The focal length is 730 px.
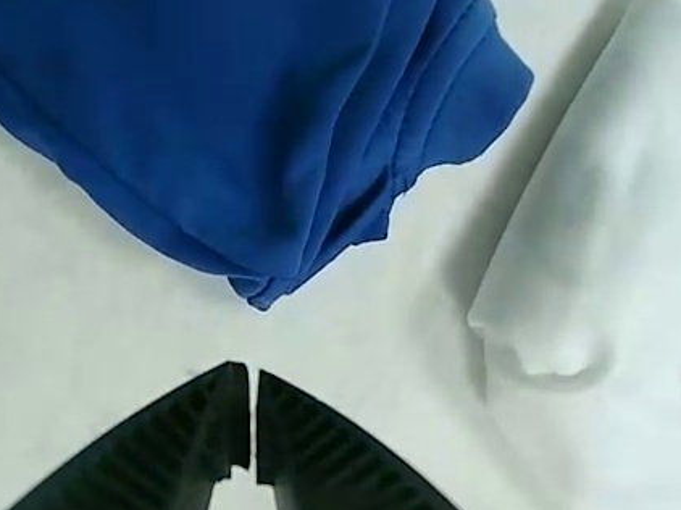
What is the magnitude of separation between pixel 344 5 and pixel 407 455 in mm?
133

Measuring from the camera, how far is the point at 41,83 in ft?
0.553

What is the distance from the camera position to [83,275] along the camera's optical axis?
192 mm

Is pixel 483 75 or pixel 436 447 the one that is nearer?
pixel 483 75

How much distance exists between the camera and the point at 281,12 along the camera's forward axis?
17.4 centimetres

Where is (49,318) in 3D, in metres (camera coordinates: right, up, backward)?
(-0.079, -0.017, -0.192)

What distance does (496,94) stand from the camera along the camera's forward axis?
0.187m

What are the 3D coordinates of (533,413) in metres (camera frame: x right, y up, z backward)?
(0.054, -0.045, -0.207)

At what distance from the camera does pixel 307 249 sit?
184 mm

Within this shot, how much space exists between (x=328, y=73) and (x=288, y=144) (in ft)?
0.063

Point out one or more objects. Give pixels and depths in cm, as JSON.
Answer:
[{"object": "crumpled white shirt", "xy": [646, 302], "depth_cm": 20.6}]

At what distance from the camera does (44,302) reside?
191mm

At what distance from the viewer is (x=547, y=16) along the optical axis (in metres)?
0.211

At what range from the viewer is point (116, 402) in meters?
0.200

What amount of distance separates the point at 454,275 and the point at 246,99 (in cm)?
8.2

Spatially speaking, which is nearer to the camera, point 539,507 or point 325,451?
point 325,451

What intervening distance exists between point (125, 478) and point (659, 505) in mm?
190

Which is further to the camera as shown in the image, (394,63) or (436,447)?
(436,447)
